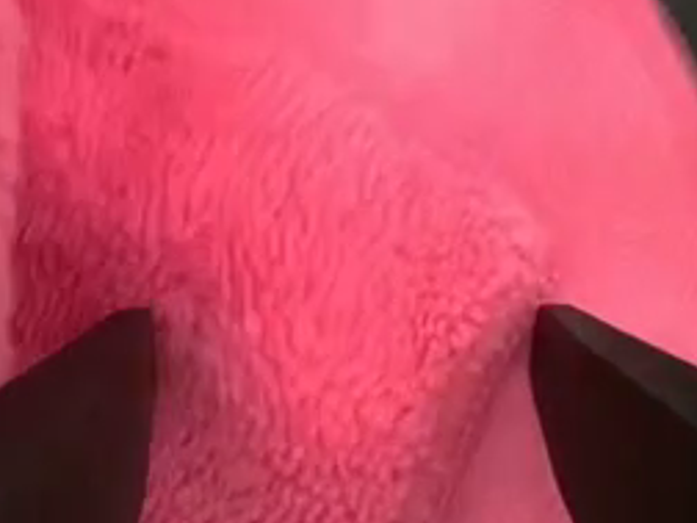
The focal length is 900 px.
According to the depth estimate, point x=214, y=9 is 116 millimetres from the camera.
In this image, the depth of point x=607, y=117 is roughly 127 millimetres.
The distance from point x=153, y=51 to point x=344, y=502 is 62 millimetres.
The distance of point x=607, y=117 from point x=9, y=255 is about 82 millimetres.
